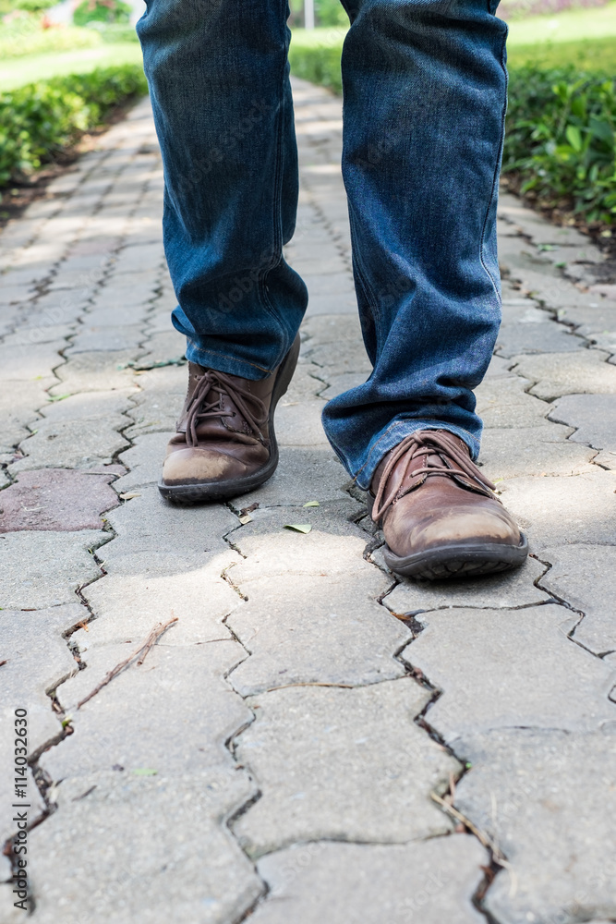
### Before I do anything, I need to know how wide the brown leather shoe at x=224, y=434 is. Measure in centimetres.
My estimate is 10.6 centimetres.

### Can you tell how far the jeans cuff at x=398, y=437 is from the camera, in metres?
I'd estimate 1.214 metres.

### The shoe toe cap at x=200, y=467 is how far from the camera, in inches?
Approximately 51.8 inches.

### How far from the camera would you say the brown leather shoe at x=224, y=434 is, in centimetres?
It's roughly 134.3 centimetres from the lens.

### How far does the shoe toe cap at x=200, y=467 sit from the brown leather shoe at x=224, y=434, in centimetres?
About 4.7 centimetres apart.

